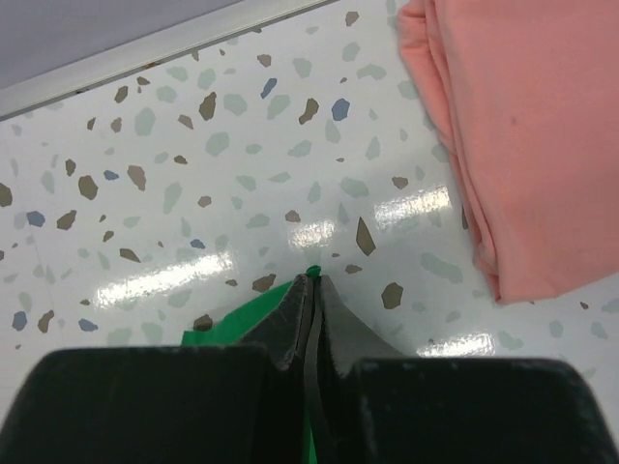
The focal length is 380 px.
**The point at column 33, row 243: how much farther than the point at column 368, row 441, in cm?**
26.1 cm

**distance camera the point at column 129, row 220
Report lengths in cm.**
28.4 cm

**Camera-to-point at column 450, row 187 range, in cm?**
26.1 cm

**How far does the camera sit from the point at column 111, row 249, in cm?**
28.6 cm

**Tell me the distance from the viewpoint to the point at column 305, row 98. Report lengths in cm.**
26.8 cm

